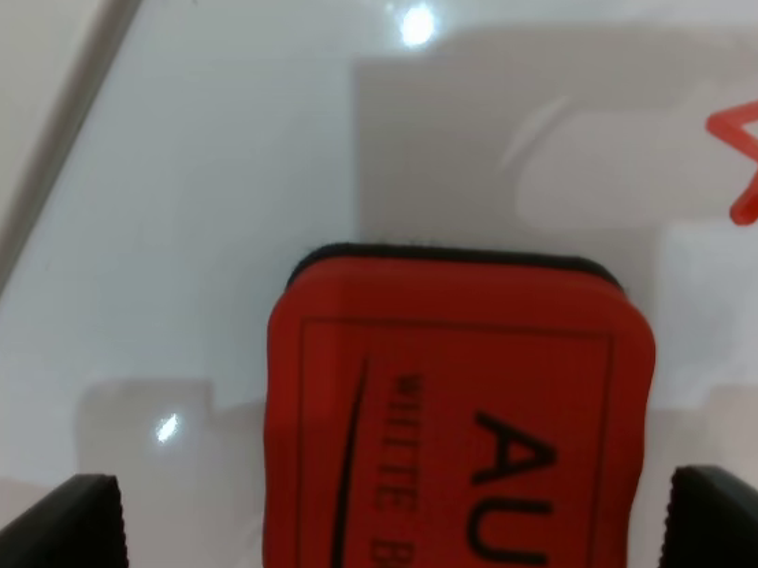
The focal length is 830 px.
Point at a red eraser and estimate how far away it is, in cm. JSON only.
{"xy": [456, 412], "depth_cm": 11.9}
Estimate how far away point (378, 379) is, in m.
0.120
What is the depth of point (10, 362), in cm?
14.0
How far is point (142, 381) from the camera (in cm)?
13.8
